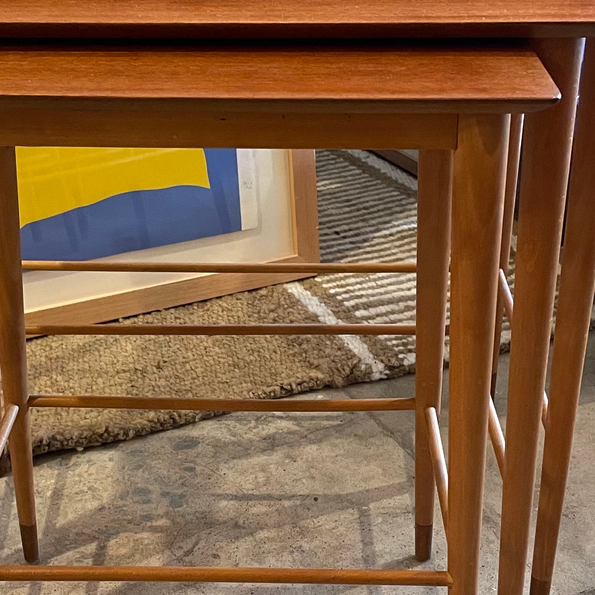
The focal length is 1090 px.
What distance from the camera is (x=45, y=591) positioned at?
1163 millimetres

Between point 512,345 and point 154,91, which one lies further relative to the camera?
point 512,345

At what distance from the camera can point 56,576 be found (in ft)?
2.90

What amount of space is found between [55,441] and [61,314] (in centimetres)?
31

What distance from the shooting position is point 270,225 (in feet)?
5.80

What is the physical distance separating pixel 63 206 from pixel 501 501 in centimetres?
86

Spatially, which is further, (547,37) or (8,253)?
(8,253)

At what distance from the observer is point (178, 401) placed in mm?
1154

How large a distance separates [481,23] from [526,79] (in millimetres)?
48

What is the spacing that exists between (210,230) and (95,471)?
0.51 meters

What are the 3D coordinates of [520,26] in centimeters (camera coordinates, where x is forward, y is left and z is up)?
(71, -14, 17)

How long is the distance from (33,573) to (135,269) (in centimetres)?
42

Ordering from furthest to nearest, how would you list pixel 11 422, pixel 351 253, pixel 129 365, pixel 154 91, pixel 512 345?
pixel 351 253 → pixel 129 365 → pixel 11 422 → pixel 512 345 → pixel 154 91

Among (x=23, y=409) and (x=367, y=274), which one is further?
(x=367, y=274)

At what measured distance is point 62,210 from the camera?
1.63m

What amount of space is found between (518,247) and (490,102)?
199 mm

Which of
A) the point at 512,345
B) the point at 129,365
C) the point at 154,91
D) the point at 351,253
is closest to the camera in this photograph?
the point at 154,91

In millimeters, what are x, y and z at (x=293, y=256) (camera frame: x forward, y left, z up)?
(1792, 8, 67)

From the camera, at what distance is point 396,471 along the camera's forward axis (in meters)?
1.35

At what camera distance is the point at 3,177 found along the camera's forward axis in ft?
3.34

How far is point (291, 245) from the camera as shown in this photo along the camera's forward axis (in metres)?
1.79

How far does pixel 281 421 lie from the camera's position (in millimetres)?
1465

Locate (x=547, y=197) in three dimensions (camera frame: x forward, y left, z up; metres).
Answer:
(0.82, -0.18, 0.07)
